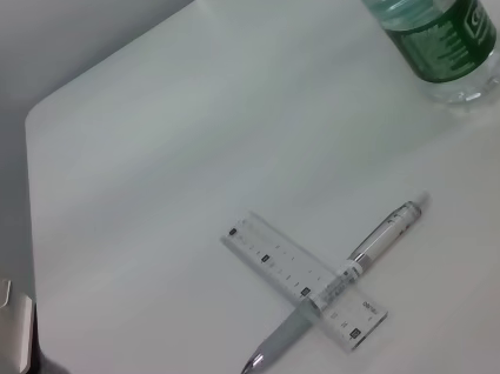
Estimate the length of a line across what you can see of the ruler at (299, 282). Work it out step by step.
Physical span ~ 2.9 cm
Endpoints: (286, 298), (319, 260)
Span in the image = sqrt((319 - 286)**2 + (298 - 260)**2) = 50 px
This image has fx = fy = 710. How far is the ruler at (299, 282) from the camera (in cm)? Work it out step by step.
Depth = focal length * physical span / span in the image = 710 * 2.9 / 50 = 41.2 cm
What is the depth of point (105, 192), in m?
0.605
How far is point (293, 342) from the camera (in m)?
0.393
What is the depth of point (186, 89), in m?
0.676
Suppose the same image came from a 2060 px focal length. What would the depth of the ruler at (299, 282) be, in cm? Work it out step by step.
Depth = focal length * physical span / span in the image = 2060 * 2.9 / 50 = 119.5 cm
